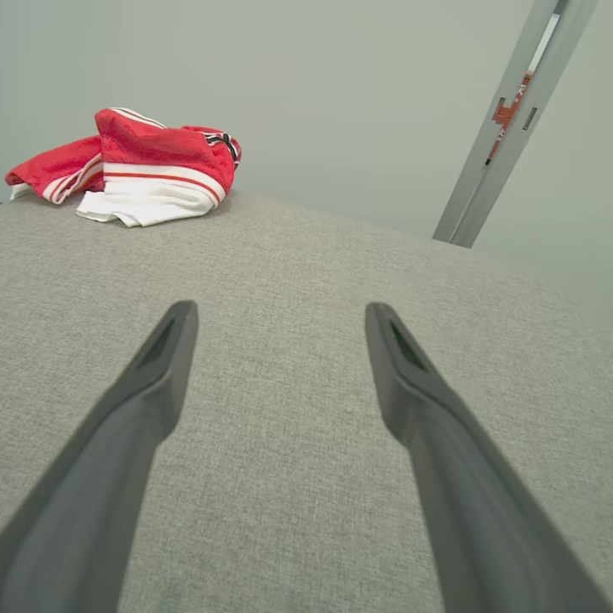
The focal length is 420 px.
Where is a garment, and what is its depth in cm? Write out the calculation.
Pixel: (169, 164)
Edge pixels: (102, 162), (230, 188)
Size in pixels = √((230 − 102)² + (188 − 162)²) = 131 px
Real size ≈ 12.4 cm
Depth = focal length × real size / size in pixels = 420 × 12.4 / 131 = 39.8 cm
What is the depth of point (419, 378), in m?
0.08
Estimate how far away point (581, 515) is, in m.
0.21
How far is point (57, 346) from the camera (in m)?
0.24
